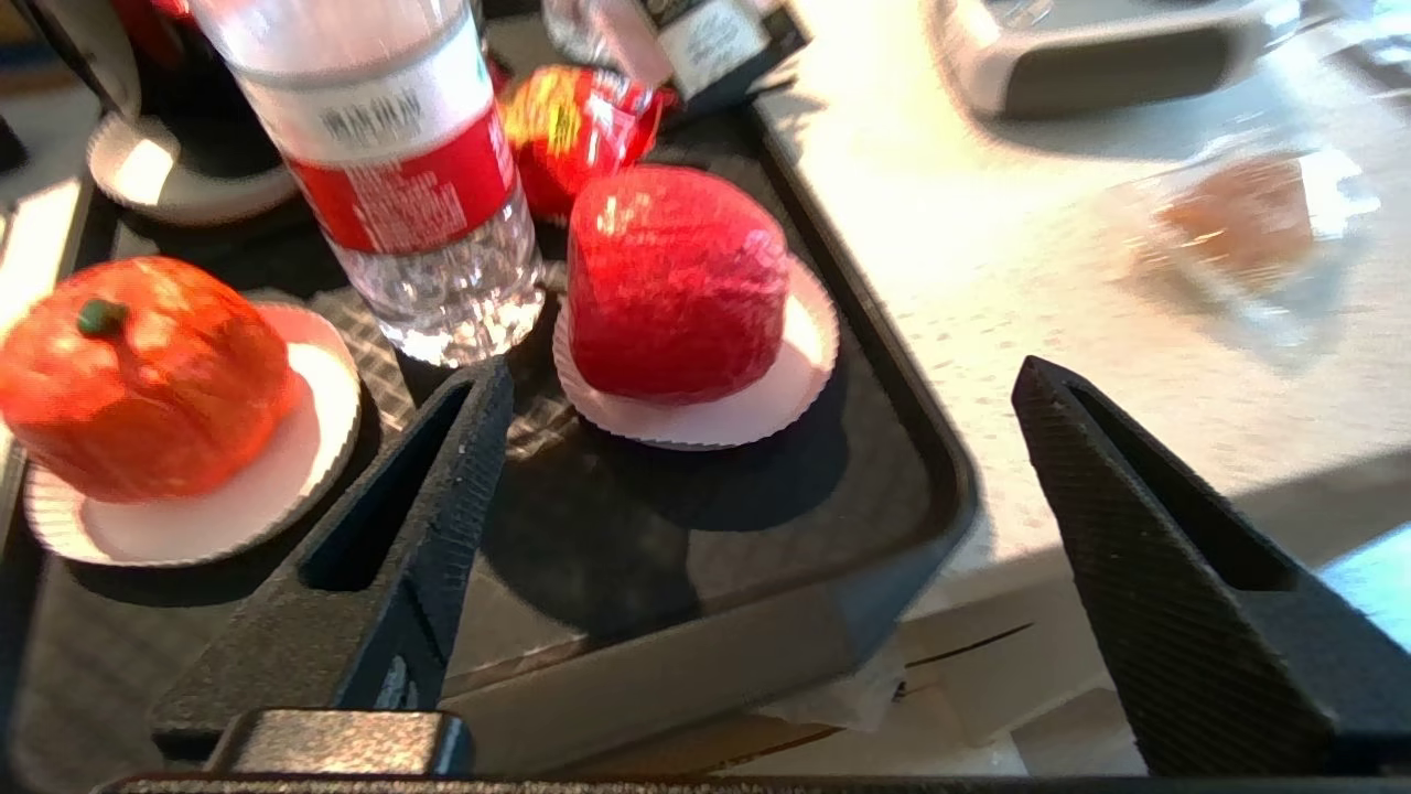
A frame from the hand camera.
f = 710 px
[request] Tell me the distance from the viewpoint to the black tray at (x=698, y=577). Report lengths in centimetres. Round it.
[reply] 23
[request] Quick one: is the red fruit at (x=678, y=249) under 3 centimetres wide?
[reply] no
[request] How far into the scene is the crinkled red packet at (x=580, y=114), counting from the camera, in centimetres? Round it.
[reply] 29
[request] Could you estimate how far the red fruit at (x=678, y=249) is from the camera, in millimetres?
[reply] 214
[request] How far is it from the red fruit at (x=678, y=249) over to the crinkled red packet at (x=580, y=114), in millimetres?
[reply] 118
